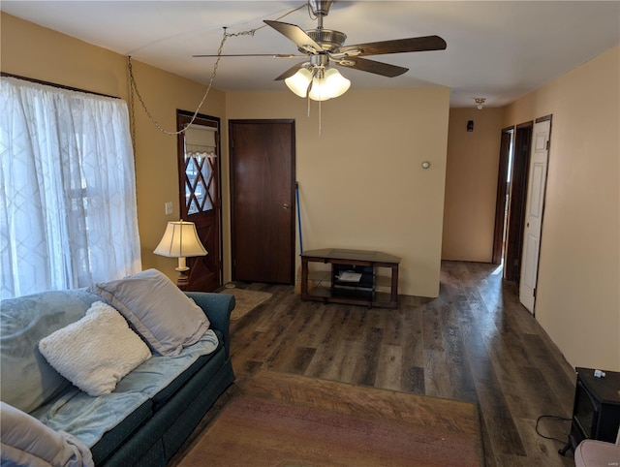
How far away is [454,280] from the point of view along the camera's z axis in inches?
235

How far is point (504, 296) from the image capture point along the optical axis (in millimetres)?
5266

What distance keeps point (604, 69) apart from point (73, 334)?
379cm

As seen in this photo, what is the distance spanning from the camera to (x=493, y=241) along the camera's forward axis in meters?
7.01

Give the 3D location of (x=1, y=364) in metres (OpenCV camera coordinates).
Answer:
(-1.37, 0.58, 1.94)

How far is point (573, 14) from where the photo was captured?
2.39m

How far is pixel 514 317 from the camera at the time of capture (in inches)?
179

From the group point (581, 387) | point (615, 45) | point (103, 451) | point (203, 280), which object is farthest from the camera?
point (203, 280)

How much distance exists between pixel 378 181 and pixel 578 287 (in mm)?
2372

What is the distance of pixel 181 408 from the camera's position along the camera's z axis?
2389 millimetres

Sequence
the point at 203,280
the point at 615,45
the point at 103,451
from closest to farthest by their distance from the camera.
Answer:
the point at 103,451 < the point at 615,45 < the point at 203,280

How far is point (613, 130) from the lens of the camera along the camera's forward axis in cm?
293

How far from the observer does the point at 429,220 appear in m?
4.98

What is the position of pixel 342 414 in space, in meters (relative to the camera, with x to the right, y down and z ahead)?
(0.20, 1.13, 2.75)

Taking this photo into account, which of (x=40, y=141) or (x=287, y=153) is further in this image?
(x=287, y=153)

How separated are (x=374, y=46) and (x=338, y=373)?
7.50 ft

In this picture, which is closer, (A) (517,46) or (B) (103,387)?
(B) (103,387)

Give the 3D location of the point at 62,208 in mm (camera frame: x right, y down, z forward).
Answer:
(-1652, -165, 2918)

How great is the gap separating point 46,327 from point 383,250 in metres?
3.70

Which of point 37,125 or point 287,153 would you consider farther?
point 287,153

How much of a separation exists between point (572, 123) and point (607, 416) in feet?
8.28

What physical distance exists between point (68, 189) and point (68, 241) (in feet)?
1.17

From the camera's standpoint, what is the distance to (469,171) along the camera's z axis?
6.92 meters
